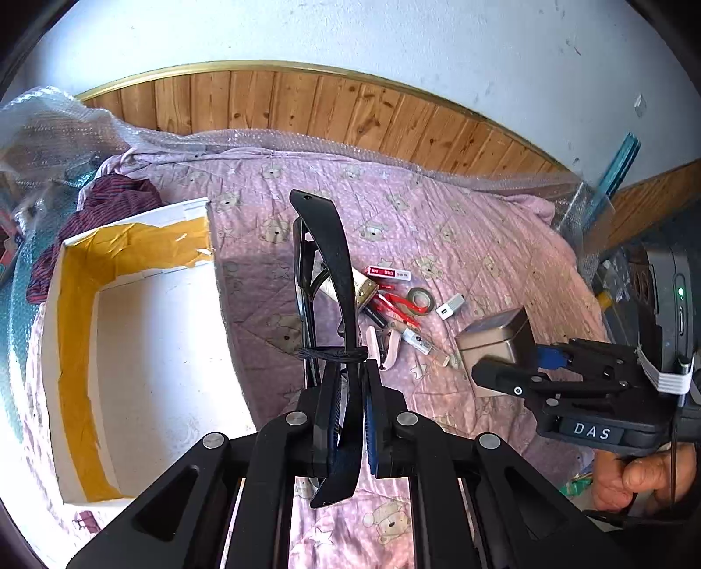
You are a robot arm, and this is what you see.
Query: nearer the camera? the surface at column 395, row 396 or the surface at column 123, row 294
Reply in plain English.
Result: The nearer one is the surface at column 395, row 396.
Query: What's the distance from my viewpoint to the surface at column 544, row 163? Use mm. A rough figure will do. Reply in plain English.
Result: 642 millimeters, roughly.
Query: nearer the camera? the surface at column 350, row 455 or the surface at column 274, row 329
Reply in plain English.
Result: the surface at column 350, row 455
Query: What's the 3D distance the surface at column 544, row 163 to the surface at column 350, row 455? Use mm. A rough figure will do. Reply in plain English.
Result: Around 988 millimeters.
Query: How far apart are the surface at column 274, row 329 and the surface at column 123, row 294 in real space, point to point? Use mm. A rough figure will do. Reply in plain English.
Result: Looks like 251 millimeters.
Query: Where along the depth axis is the surface at column 579, row 282, counting from the camera? Use mm. A rough figure will do. Reply in plain English.
Result: Approximately 632 millimeters.
Query: How much distance lies between the surface at column 438, row 261 and the surface at column 395, row 396, point to point? Use mm. A rough figure will do. Reply in plain English.
Result: They're about 445 millimeters apart.
Query: Does the gap between the lens and the surface at column 438, row 261 exceed 900 millimeters? Yes or no?
Result: no
